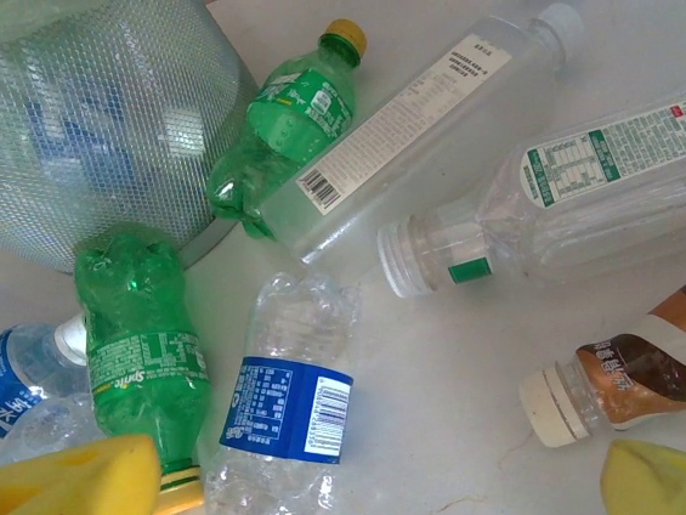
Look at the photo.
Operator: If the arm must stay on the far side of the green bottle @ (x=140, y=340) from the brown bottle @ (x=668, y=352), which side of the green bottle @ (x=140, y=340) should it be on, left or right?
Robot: left
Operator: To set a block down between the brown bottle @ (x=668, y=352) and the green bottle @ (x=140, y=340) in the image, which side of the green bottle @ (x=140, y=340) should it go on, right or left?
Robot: right
